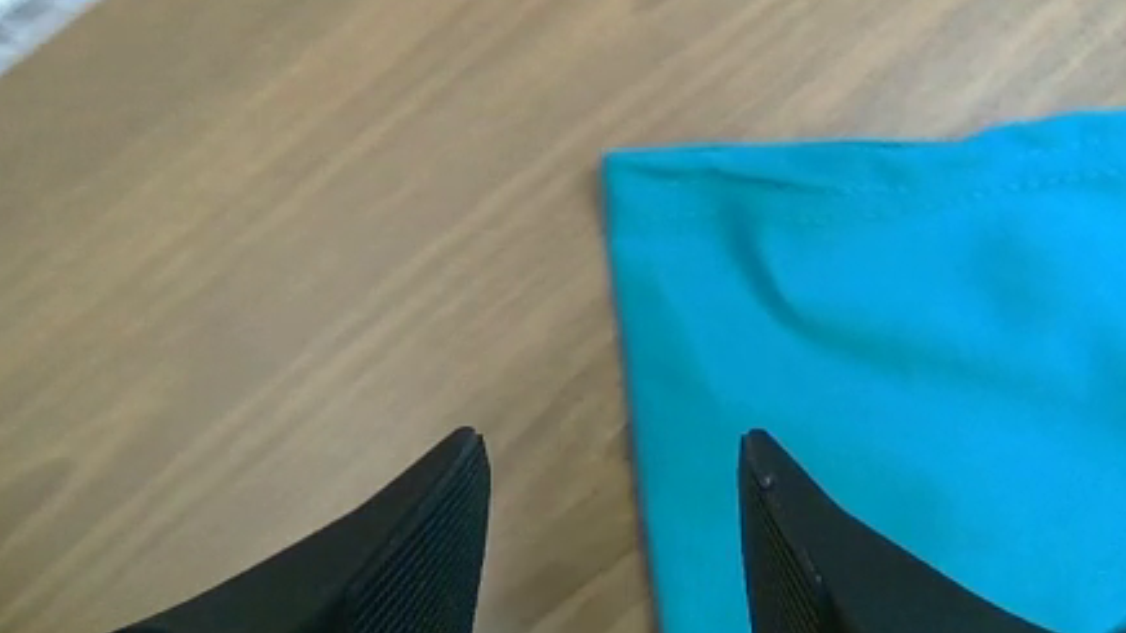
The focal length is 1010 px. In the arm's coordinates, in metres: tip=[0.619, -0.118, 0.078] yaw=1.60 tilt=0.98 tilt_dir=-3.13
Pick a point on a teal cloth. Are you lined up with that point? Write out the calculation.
Teal cloth: pixel (1098, 357)
Spot straight below the gripper: (613, 431)
Offset right in the picture: about 0.098 m
Offset up in the picture: about 0.014 m
Picture right, in the arm's axes = (cos(yaw), sin(yaw)) = (cos(1.60), sin(1.60)) = (-0.029, 1.000)
Picture up, in the arm's axes = (-sin(yaw), cos(yaw)) = (-1.000, -0.029)
Move = offset right * picture right + offset up * picture up = 0.098 * (-0.029, 1.000) + 0.014 * (-1.000, -0.029) = (-0.017, 0.098) m
New position = tip + move = (0.619, -0.118) + (-0.017, 0.098) = (0.602, -0.020) m
Distance to move = sqrt((-0.017)^2 + 0.098^2) = 0.099 m
Lined up (within 0.02 m)? 0.099 >= 0.02, so no
